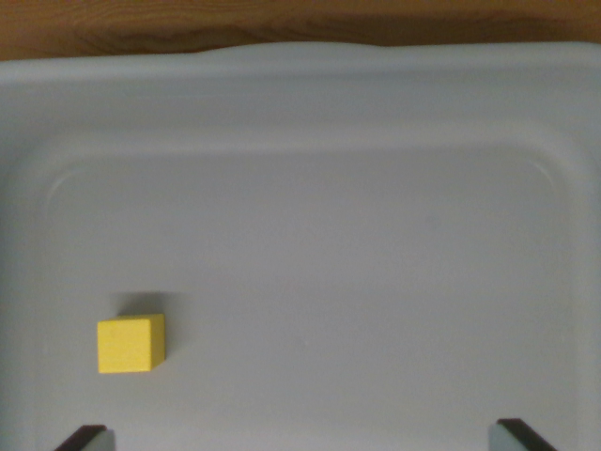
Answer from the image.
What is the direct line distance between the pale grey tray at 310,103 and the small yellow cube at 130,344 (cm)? 25.5 cm.
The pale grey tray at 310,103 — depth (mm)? 506 mm.
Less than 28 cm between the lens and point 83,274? No.
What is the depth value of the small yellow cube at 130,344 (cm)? 47.7 cm.
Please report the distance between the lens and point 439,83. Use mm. 467 mm.
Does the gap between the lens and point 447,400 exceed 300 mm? Yes.
